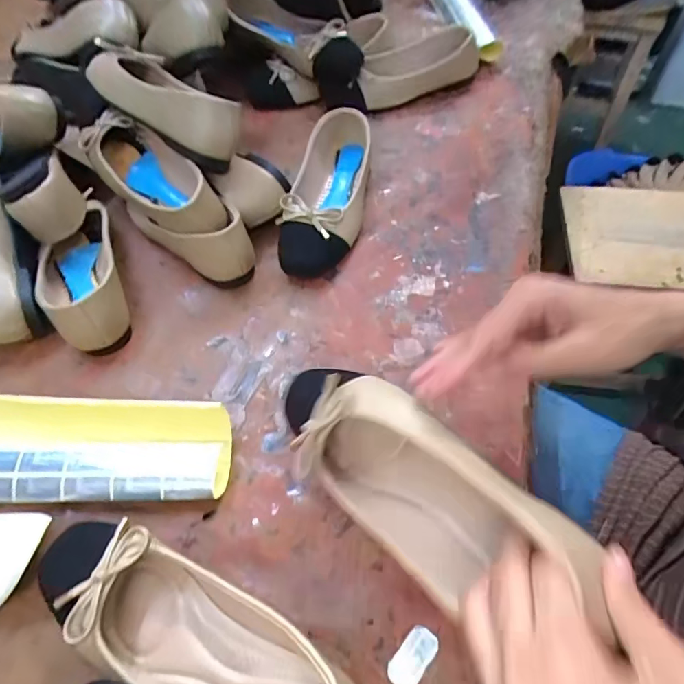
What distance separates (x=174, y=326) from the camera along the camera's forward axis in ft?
1.57

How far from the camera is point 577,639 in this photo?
7.14 inches

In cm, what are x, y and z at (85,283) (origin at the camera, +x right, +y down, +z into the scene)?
(-27.9, -6.4, 50.5)

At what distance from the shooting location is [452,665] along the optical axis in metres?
0.31

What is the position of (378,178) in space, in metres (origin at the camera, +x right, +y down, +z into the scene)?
(0.047, -0.211, 0.597)

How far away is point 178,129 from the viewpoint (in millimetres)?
503

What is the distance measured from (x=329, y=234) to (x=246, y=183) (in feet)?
0.37

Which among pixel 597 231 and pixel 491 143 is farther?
pixel 597 231

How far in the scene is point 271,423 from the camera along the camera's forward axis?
413mm

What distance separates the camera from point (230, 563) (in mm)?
350

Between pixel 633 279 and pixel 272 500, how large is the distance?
26.27 inches

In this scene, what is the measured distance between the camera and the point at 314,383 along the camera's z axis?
34.7cm

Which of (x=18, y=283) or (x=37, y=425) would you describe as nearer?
(x=37, y=425)

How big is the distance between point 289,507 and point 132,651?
0.14m

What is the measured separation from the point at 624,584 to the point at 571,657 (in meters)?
0.05

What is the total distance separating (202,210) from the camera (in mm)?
462

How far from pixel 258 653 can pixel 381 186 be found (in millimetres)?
498

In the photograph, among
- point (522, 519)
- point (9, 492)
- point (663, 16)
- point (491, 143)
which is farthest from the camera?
point (663, 16)

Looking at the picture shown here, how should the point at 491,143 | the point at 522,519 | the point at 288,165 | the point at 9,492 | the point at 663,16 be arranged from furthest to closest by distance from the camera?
the point at 663,16, the point at 288,165, the point at 491,143, the point at 9,492, the point at 522,519

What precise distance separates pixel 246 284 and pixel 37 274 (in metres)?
0.21

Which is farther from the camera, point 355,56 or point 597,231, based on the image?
point 597,231

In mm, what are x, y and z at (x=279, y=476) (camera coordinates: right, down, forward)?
(-51, 111, 384)

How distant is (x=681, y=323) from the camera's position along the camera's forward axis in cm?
26.0
